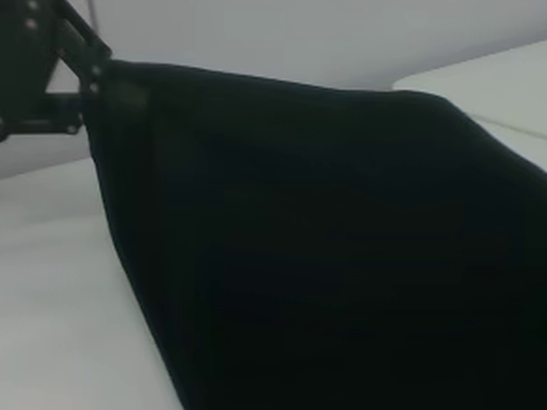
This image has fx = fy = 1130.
What's farther from the viewpoint: the spot at (42, 334) or the shirt @ (497, 369)? Answer: the spot at (42, 334)
How far does the spot at (334, 58) lie from the point of view of this shot in inches? Roughly is fine. Answer: 33 in
Please report the distance between the lens and the spot at (100, 214). Measure in inches. Roughly is fine. Answer: 26 in
Could you estimate how much farther the spot at (145, 124) is from the camera than the spot at (253, 300) in inches? Roughly is fine. Answer: 5 in
